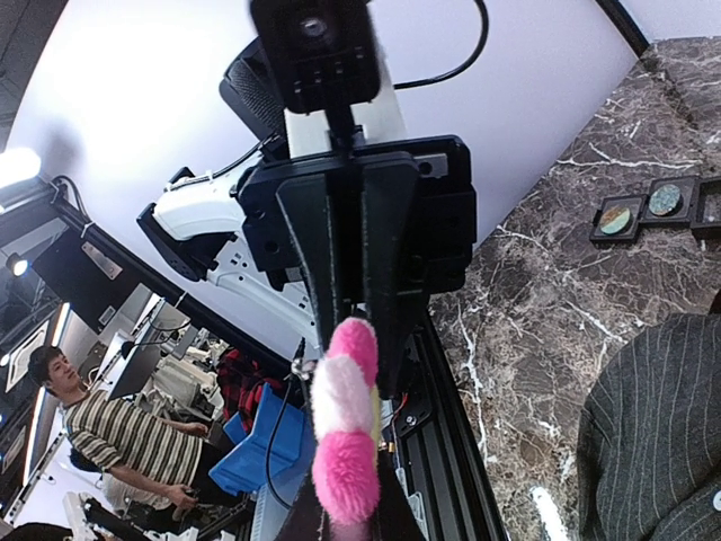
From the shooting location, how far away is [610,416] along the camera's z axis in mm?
218

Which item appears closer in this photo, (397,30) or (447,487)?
(447,487)

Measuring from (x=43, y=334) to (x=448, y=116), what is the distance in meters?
5.178

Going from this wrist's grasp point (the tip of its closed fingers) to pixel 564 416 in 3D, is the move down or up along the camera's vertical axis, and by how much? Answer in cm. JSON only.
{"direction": "down", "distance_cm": 9.0}

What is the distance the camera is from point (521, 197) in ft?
2.121

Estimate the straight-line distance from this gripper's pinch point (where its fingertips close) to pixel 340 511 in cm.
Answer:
3.6

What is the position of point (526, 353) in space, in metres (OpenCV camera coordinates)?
(0.208, 0.097, 0.416)

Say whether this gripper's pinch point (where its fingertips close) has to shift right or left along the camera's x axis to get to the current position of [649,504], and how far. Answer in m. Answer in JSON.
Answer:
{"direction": "right", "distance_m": 0.153}

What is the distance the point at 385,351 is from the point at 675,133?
0.539 m

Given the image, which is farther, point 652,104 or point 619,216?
point 652,104

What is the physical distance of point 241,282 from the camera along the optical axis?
0.471m

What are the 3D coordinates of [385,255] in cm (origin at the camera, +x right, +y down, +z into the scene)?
(1.1, -0.5, 11.5)

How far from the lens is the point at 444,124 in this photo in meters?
0.602

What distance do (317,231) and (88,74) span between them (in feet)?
2.403

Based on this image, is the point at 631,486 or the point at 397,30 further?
the point at 397,30

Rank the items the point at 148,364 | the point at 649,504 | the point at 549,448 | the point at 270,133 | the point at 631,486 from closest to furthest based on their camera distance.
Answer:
the point at 649,504 → the point at 631,486 → the point at 270,133 → the point at 549,448 → the point at 148,364

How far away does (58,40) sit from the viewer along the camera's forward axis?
1.668 ft

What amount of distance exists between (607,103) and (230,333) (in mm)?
862

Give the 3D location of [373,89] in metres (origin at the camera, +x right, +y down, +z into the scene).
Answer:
(0.008, -0.061, 0.120)

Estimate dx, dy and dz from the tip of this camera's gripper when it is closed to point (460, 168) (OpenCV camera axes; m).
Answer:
(0.047, -0.096, 0.065)

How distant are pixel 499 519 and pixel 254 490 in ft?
2.044

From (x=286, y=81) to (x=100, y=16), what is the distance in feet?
2.332

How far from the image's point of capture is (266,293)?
0.477 metres

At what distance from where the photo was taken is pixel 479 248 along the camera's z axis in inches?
25.79

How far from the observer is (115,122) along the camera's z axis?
0.589m

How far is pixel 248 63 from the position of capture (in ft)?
0.621

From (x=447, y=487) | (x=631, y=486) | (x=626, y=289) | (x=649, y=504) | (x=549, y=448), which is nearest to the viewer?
(x=649, y=504)
